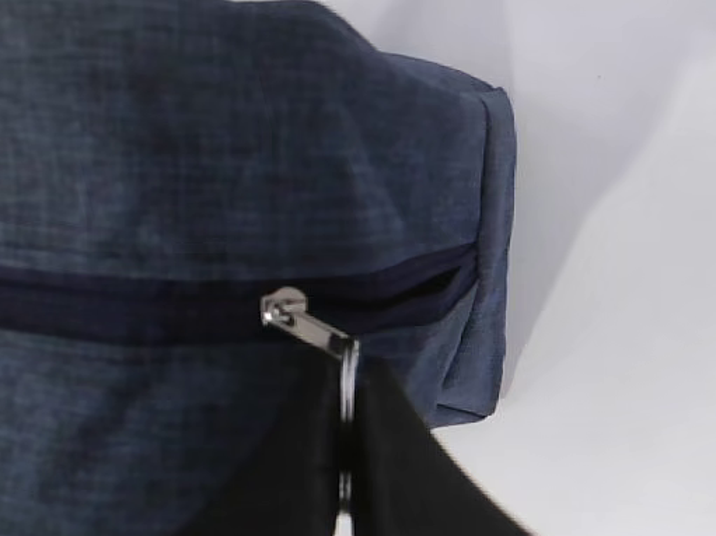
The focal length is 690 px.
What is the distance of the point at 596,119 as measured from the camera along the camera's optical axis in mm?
273

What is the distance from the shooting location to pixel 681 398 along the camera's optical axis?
26.1 cm

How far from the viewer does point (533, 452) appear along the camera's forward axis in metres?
0.28

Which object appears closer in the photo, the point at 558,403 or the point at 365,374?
the point at 365,374

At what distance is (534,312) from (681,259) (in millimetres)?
58

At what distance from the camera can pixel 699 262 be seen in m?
0.26

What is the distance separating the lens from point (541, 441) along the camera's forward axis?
0.918 ft

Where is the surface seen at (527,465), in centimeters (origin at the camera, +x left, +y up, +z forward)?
(-6.9, -8.0, 28.2)

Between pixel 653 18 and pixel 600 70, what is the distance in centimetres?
2.6

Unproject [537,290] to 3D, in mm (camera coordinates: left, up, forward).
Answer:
(-73, -9, 281)

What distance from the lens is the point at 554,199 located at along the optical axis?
27.9 centimetres

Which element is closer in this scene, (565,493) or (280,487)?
(280,487)

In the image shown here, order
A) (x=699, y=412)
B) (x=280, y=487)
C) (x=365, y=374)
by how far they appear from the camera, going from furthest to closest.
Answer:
(x=699, y=412) > (x=365, y=374) > (x=280, y=487)

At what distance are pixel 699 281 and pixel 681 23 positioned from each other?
9.8cm

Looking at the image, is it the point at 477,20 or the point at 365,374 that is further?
the point at 477,20

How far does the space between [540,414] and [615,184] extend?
97 millimetres

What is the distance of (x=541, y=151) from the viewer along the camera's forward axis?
0.922ft

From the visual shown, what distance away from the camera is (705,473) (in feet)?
0.85

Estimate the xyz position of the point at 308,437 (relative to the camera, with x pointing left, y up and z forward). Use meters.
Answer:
(0.006, -0.022, 0.090)

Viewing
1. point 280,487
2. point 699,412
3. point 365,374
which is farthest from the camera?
point 699,412

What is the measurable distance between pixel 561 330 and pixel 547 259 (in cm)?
2.9

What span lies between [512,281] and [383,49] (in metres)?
0.12

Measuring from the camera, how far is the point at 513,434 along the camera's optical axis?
284mm
